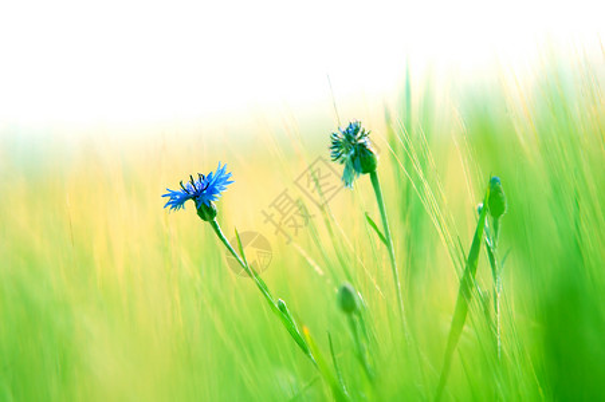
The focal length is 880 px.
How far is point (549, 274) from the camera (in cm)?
38.2
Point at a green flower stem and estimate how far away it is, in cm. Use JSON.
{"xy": [389, 247], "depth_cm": 40.9}
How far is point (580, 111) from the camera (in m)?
0.435
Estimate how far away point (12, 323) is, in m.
0.474
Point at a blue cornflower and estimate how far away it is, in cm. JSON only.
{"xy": [200, 189], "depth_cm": 46.3}
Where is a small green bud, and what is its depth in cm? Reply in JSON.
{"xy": [497, 198], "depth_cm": 39.9}
